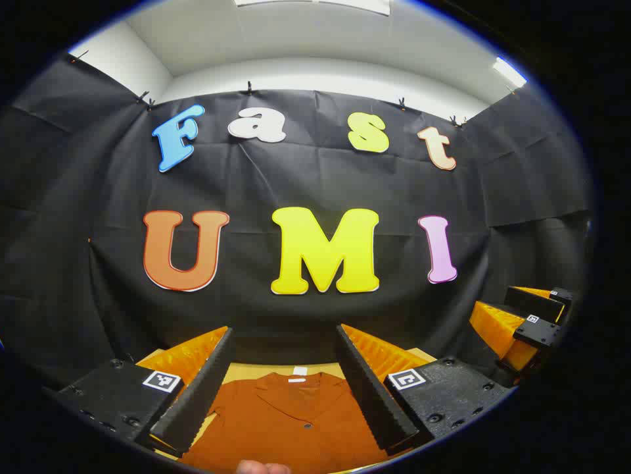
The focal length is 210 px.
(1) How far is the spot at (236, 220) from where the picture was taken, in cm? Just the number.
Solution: 63.2
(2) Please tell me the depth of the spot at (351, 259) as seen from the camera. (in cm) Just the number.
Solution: 67.3
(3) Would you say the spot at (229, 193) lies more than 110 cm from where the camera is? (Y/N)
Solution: N.
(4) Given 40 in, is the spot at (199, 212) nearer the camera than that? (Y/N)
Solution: Y.
